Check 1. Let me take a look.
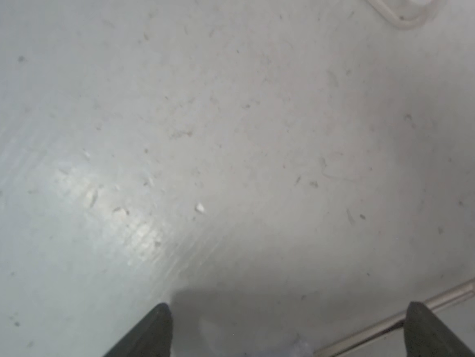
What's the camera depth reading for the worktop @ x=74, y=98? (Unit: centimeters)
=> That's 10.0 cm.
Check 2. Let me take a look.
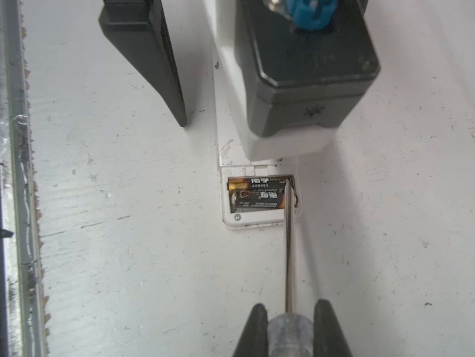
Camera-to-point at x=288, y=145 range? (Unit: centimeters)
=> 9.0 cm or so.
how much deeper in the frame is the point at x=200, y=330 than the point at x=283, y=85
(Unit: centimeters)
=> My estimate is 10.2 cm.
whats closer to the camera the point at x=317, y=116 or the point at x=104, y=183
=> Pretty sure it's the point at x=317, y=116.
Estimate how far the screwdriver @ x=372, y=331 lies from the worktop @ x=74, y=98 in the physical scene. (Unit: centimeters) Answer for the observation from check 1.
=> Around 13.0 cm, point to point.
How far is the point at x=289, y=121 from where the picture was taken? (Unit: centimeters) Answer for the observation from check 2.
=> The point at x=289, y=121 sits about 7.6 cm away.
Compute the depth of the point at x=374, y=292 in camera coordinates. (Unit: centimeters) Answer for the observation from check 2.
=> That's 18.4 cm.
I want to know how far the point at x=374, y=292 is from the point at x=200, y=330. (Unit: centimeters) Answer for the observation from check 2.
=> About 11.8 cm.
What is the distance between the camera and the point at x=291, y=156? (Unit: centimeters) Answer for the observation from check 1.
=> It's about 9.6 cm away.
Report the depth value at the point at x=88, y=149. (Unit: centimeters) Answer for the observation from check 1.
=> That's 10.0 cm.
